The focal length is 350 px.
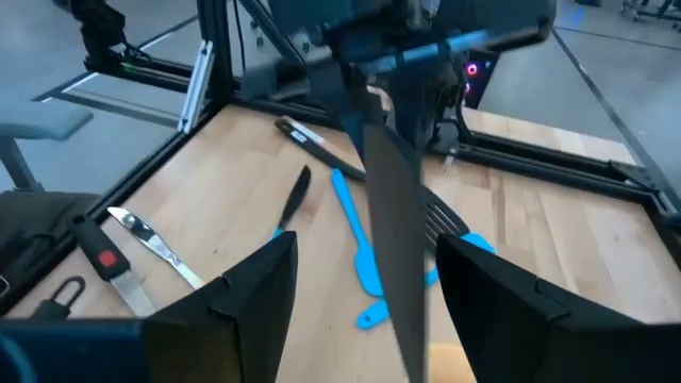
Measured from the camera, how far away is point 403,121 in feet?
0.707

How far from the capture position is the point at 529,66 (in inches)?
125.43

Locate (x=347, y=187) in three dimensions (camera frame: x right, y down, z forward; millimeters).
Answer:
(12, -2, 486)

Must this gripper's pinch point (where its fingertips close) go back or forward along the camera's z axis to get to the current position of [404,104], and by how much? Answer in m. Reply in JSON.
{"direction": "forward", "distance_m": 0.101}

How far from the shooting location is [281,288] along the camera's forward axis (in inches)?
3.32

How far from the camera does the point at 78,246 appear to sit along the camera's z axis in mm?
382

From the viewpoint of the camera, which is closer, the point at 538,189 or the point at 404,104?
the point at 404,104

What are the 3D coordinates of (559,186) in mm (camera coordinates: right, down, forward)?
(353, -4, 549)

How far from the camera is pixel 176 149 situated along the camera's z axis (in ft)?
1.708

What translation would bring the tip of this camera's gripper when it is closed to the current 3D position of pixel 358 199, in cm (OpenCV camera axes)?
(1.6, -0.5, 36.7)

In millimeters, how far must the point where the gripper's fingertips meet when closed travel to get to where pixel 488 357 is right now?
44

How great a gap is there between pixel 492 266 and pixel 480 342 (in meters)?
0.018

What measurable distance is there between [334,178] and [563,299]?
17.16 inches

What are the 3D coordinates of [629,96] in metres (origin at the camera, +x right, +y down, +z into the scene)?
(2.490, -0.797, 2.928)

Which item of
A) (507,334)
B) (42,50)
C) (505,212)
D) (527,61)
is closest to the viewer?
(507,334)

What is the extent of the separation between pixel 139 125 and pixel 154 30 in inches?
51.57

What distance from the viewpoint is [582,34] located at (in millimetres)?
4031

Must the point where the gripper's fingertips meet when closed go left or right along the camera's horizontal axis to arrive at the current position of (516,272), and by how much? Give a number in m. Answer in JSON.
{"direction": "right", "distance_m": 0.030}

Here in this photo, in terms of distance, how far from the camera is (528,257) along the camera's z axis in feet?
1.422

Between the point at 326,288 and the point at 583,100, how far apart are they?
128.12 inches

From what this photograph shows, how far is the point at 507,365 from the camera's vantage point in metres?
0.071

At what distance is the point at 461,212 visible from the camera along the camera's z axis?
18.98 inches

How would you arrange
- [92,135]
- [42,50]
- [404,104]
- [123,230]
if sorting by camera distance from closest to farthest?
1. [404,104]
2. [123,230]
3. [92,135]
4. [42,50]

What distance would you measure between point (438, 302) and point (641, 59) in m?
4.785

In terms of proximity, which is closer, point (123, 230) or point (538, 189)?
point (123, 230)

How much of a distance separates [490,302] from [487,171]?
0.526 metres
